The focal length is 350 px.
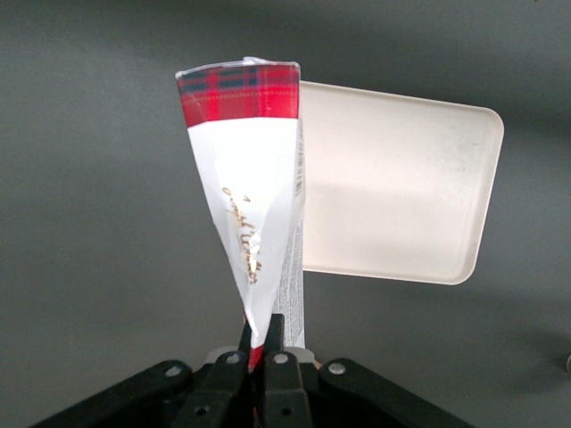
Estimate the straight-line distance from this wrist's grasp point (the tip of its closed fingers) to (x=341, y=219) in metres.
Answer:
0.36

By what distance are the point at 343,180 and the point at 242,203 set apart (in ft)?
1.29

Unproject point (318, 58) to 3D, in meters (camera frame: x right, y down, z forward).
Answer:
(0.043, -0.222, 0.477)

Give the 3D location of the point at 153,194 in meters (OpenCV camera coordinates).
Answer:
(-0.193, -0.034, 0.495)

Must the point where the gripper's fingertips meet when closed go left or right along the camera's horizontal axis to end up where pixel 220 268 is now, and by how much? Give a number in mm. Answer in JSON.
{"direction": "left", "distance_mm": 89}

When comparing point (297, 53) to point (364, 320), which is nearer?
point (297, 53)

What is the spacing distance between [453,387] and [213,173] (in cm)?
61.6

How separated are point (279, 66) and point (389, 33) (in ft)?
1.42

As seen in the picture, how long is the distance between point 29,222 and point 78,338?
188 mm

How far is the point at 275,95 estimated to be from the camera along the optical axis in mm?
122

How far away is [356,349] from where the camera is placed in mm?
551

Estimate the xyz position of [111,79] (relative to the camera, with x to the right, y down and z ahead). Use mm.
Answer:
(-240, -189, 468)

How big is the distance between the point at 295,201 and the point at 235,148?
30mm

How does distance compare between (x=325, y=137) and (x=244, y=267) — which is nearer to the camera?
(x=244, y=267)

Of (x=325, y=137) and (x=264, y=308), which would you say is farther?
(x=325, y=137)

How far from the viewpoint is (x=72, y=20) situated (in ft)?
1.49

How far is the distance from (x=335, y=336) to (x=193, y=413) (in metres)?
0.49

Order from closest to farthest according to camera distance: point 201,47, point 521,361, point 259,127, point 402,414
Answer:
point 402,414, point 259,127, point 201,47, point 521,361

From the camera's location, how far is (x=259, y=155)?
0.405ft

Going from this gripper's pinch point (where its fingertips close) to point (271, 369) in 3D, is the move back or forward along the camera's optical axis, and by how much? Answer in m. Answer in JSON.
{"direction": "back", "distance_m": 0.053}

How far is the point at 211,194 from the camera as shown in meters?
0.13

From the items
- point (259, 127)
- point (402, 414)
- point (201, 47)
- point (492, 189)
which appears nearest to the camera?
point (402, 414)

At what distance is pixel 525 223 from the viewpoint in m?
0.53

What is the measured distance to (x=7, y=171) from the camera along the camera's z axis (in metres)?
0.48

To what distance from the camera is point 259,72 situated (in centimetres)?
12.0

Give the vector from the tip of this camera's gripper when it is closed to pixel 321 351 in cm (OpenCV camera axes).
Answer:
(6.5, 15.9, 38.5)

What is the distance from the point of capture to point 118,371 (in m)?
0.54
